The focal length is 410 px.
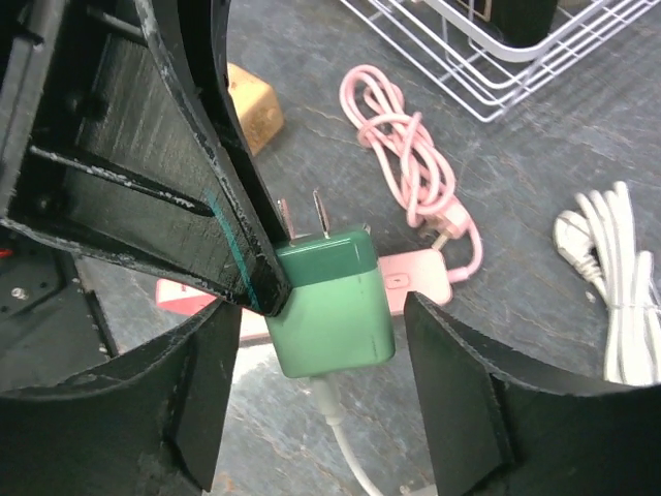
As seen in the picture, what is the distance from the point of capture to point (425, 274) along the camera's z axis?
30.7 centimetres

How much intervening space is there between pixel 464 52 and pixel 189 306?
1.182 ft

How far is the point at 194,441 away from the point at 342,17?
1.543 feet

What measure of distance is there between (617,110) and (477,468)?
40.7cm

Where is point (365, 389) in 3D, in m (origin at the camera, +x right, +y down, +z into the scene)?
(0.028, 0.108, 0.310)

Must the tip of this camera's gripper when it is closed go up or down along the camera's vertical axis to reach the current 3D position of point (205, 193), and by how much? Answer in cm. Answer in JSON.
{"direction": "up", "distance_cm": 3.7}

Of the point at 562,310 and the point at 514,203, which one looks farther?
the point at 514,203

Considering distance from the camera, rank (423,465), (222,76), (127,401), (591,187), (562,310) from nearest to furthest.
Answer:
(127,401) < (222,76) < (423,465) < (562,310) < (591,187)

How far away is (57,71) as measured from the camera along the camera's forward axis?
3.94 inches

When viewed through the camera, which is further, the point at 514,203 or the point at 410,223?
the point at 514,203

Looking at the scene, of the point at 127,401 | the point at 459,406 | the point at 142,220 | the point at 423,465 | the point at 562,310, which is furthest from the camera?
the point at 562,310

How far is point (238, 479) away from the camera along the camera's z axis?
0.981 feet

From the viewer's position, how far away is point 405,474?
11.27 inches

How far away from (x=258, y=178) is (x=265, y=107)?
24.3 centimetres

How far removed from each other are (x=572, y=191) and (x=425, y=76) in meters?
0.179

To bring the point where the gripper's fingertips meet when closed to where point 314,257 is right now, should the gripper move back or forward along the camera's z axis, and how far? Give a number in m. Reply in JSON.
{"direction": "back", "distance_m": 0.023}

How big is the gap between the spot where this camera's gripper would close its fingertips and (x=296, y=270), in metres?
0.027

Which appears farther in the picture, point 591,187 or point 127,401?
point 591,187

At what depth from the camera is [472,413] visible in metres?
0.083

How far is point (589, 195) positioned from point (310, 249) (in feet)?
0.918

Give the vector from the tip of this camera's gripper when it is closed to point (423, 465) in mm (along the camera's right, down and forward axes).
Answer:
(70, 134, 138)

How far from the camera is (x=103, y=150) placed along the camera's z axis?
117 mm

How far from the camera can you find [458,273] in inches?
12.37

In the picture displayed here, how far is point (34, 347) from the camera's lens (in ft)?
1.162

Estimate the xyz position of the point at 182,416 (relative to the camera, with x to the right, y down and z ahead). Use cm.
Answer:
(-3.3, 3.8, 9.0)

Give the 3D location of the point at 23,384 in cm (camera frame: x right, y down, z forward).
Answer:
(-26.2, 11.7, 34.3)

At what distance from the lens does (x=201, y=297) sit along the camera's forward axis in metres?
0.269
